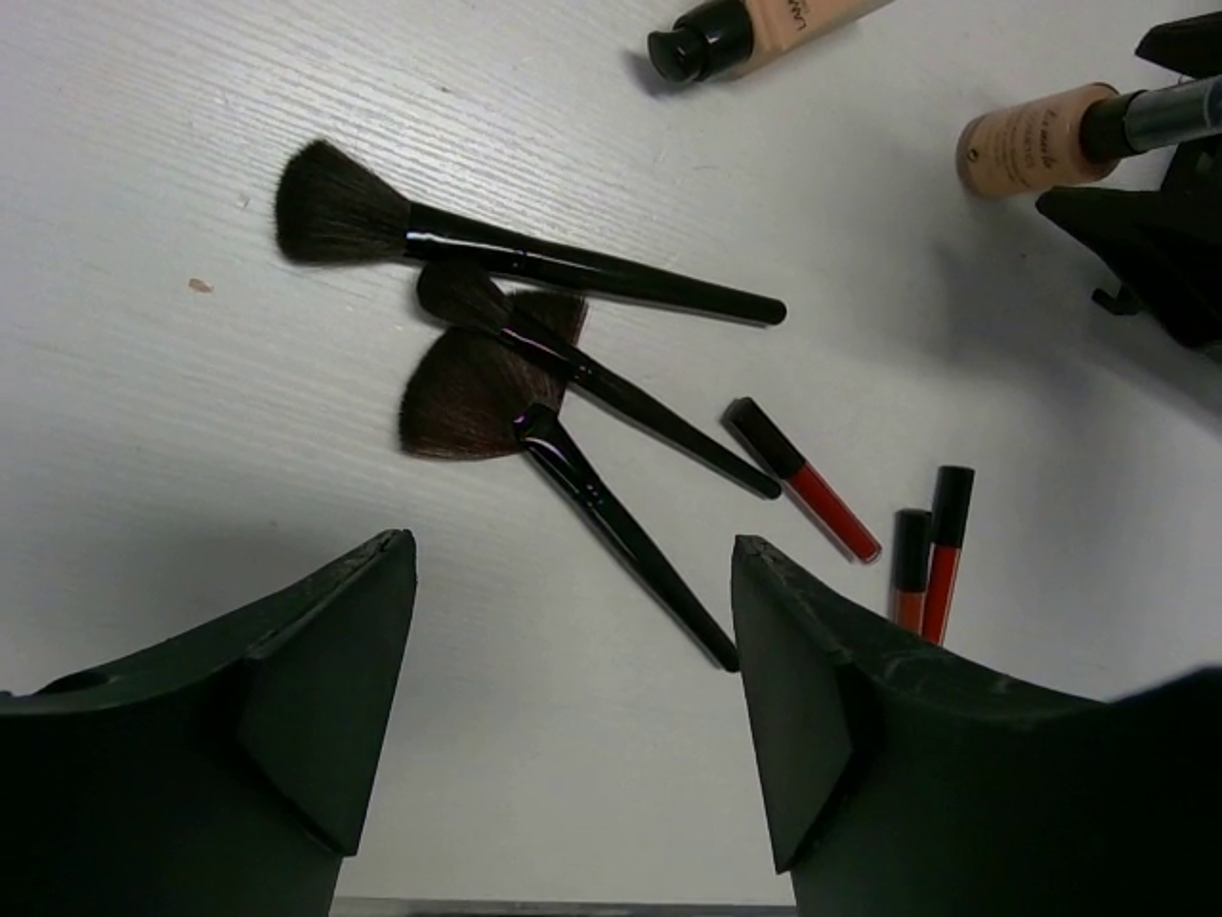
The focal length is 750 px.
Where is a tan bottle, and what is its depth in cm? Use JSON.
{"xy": [722, 37], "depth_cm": 25.3}
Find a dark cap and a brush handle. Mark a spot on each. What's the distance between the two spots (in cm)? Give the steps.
Dark cap: pixel (745, 419), depth ~ 30.3 cm
Brush handle: pixel (440, 237), depth ~ 24.4 cm
Difference in the image plane ~ 12.4 cm
Depth difference = 30.3 - 24.4 = 5.9 cm
Total distance = sqrt(difference in the image plane**2 + depth difference**2) = sqrt(12.4**2 + 5.9**2) = 13.7 cm
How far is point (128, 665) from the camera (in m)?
0.082
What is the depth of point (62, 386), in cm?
22.3
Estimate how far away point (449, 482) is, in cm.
27.1
